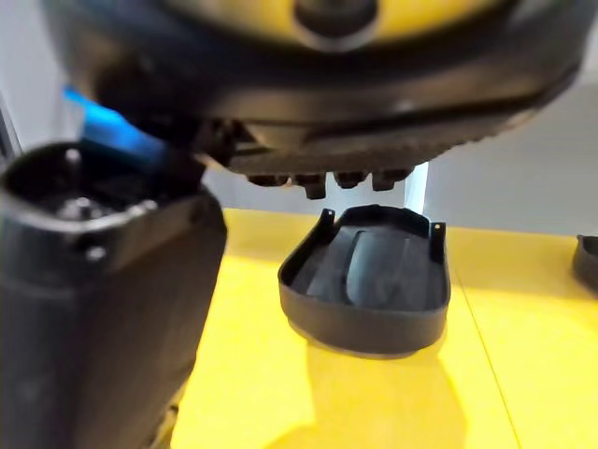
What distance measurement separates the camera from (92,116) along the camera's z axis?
5.6 cm

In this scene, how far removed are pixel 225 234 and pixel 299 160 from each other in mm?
27

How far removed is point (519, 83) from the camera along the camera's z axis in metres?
0.047

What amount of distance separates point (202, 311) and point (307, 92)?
2.08 inches

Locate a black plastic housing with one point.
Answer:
[369,291]

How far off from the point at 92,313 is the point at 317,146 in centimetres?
5.0

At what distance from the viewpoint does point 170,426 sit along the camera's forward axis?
0.286 feet

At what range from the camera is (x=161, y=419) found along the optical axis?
6.6 cm

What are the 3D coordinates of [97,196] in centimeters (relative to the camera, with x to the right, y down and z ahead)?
(-3.8, -0.6, 5.1)

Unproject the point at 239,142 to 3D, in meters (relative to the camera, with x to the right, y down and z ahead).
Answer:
(-0.015, -0.019, 0.062)

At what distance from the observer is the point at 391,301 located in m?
0.266

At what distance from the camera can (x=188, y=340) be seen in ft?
0.210

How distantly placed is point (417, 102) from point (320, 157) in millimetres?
26

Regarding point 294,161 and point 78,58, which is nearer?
point 78,58

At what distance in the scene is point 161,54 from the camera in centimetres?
4.4

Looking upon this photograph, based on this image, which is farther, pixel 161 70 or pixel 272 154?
pixel 272 154

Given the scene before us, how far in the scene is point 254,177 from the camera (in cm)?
10.5
